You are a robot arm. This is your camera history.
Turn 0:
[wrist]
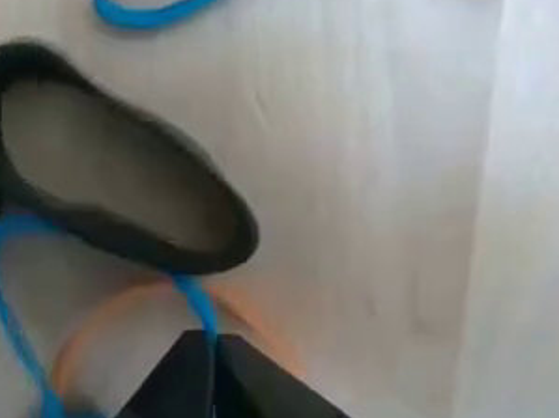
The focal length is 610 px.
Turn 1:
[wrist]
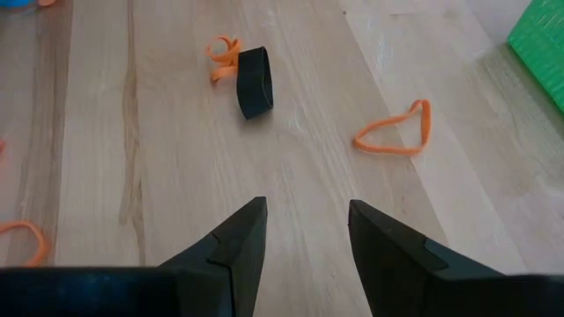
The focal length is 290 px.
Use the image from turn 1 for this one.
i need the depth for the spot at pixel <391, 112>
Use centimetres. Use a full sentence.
Relative to the camera, the spot at pixel <391, 112> sits at a depth of 22.8 centimetres.
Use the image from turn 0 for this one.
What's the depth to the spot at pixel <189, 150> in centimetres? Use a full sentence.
Relative to the camera, the spot at pixel <189, 150> sits at a depth of 11.0 centimetres.
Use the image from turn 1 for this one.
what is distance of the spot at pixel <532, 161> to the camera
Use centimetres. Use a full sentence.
The distance between the lens and the spot at pixel <532, 161> is 22.4 centimetres.
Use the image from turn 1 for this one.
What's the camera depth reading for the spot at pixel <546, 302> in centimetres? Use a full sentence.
As far as I can tell, the spot at pixel <546, 302> is 3.6 centimetres from the camera.
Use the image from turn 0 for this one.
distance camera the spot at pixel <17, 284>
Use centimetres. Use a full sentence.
The spot at pixel <17, 284> lies at roughly 11.2 centimetres from the camera.
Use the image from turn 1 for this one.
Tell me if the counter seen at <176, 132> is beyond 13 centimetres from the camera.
yes
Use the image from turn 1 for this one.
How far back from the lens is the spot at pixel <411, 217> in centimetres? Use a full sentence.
Seen from the camera, the spot at pixel <411, 217> lies at a depth of 19.3 centimetres.
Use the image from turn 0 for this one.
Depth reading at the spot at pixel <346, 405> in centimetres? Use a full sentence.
The spot at pixel <346, 405> has a depth from the camera of 12.3 centimetres.
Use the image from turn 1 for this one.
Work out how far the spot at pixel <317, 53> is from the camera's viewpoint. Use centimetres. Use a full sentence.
From the lens, the spot at pixel <317, 53> is about 24.6 centimetres away.
